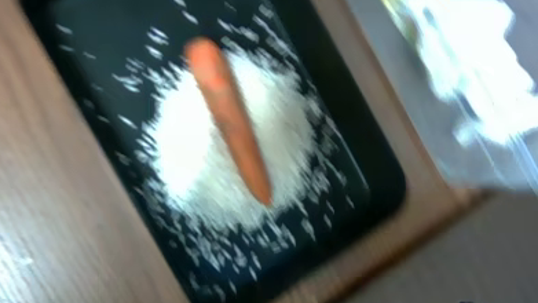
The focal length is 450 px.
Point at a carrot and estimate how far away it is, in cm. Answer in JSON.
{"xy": [209, 66], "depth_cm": 31.6}
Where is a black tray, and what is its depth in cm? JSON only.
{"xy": [94, 2], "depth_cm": 32.4}
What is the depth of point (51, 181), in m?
0.309
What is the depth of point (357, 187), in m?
0.369
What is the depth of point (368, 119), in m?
0.358
